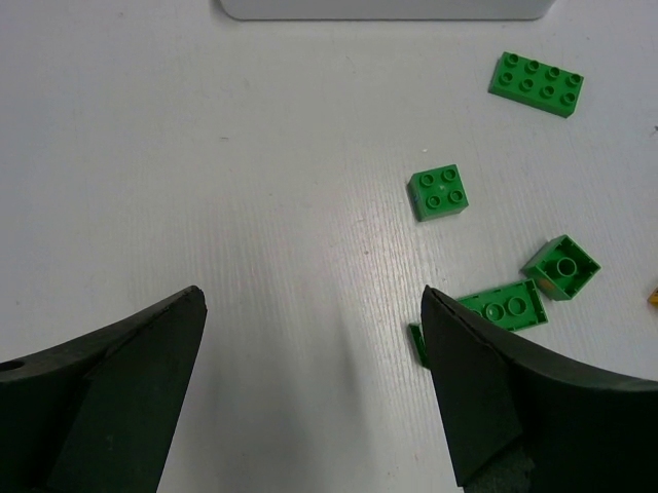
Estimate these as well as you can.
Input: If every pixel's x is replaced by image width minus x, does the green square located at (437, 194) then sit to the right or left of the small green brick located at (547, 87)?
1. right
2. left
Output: 1
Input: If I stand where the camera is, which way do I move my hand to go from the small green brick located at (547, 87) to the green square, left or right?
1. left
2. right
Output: 1
